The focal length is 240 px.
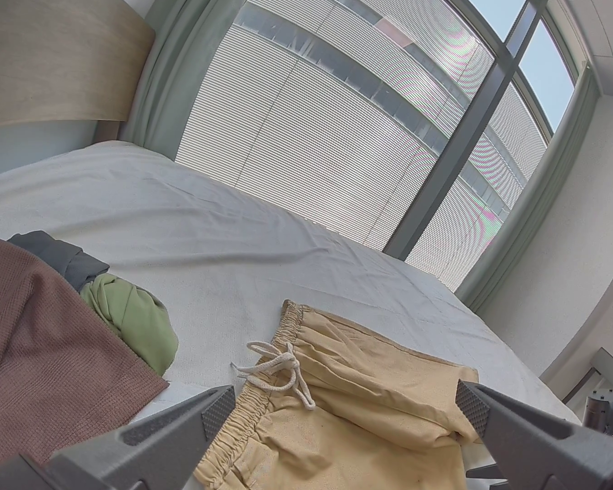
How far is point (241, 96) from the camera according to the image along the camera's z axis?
100.3 centimetres

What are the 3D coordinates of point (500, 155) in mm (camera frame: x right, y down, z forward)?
(1351, -686, 1296)

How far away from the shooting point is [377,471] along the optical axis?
0.598ft

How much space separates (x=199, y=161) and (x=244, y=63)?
1.638 feet

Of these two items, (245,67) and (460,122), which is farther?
(460,122)

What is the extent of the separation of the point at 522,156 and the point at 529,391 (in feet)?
5.744

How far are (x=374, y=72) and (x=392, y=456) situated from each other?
4.827ft

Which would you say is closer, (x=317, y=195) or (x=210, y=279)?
(x=210, y=279)

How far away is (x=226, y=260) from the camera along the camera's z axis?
457 mm

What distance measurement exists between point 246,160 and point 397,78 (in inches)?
36.33

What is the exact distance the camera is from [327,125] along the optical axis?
1138 millimetres

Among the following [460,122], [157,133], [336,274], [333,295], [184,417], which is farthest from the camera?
[460,122]

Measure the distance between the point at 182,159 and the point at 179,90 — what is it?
317 millimetres

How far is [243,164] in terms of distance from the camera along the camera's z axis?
3.717 feet

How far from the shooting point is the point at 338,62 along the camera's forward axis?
1020 mm

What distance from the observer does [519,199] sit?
1357 millimetres

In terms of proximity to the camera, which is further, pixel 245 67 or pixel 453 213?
pixel 453 213

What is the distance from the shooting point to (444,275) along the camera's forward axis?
159.1 cm

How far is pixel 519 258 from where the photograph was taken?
1.489 meters

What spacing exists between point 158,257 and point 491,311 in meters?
2.257

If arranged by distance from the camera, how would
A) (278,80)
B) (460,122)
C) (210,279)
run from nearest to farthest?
(210,279) → (278,80) → (460,122)

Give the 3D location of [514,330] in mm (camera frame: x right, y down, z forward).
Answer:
(1643, 657, 1353)

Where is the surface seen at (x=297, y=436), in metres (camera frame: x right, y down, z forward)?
(-0.015, 0.187, 0.189)
